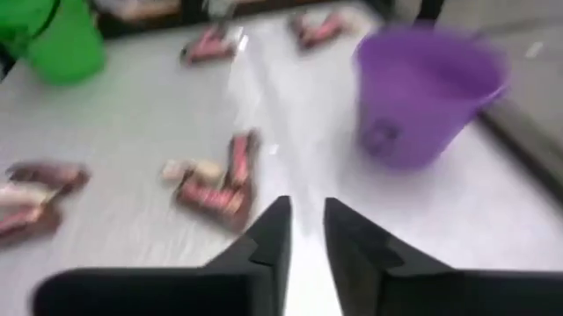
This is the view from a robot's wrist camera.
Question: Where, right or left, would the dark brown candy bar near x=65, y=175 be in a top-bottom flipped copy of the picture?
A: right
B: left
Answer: B: left

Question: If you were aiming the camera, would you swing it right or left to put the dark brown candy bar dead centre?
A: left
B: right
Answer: A: left

